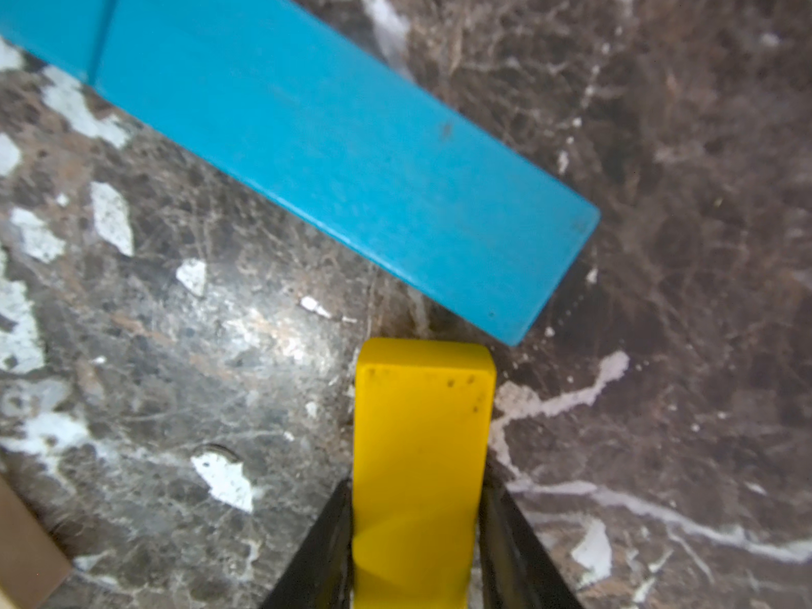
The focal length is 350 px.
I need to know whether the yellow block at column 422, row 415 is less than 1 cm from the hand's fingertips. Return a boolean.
false
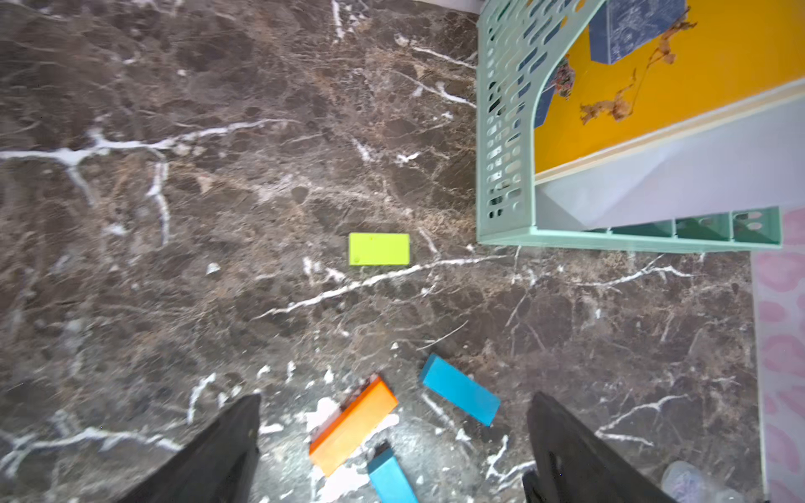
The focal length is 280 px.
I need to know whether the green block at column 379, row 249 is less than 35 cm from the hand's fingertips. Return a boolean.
true
